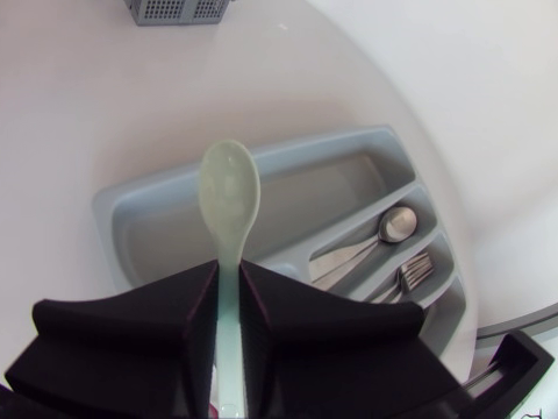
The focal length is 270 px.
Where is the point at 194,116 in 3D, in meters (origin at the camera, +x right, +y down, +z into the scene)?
(-0.085, -0.096, 0.250)

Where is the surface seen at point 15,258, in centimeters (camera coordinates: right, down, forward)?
(-19.3, 4.2, 12.1)

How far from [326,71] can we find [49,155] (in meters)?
0.444

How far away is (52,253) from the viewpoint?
0.461 feet

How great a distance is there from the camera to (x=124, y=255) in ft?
0.529

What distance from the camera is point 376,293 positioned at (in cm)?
26.7

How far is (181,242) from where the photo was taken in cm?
19.7

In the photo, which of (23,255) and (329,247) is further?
(329,247)

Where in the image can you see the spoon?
(226, 192)

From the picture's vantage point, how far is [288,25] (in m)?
0.465

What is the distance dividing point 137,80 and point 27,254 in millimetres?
210

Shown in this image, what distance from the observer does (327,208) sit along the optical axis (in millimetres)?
286

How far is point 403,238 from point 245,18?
0.452 m

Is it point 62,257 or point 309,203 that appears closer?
point 62,257

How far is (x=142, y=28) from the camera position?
0.877 ft

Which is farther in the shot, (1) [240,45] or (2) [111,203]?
(1) [240,45]

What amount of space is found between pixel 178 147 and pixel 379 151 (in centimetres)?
26.0

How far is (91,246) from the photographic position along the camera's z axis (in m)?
0.159
